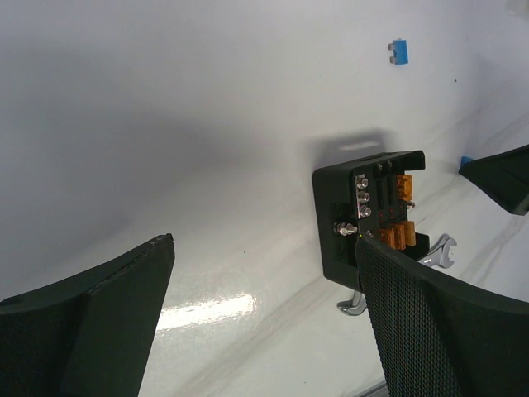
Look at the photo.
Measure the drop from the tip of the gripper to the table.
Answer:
The drop is 0.044 meters.
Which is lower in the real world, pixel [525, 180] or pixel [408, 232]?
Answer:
Pixel [408, 232] is lower.
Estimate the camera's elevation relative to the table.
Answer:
It's 0.170 meters up.
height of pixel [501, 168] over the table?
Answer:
It's 0.042 meters up.
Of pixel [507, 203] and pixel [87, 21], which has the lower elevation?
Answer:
It's pixel [87, 21].
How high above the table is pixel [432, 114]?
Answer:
Its height is 0.000 meters.
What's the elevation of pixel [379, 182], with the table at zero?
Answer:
It's 0.024 meters up.
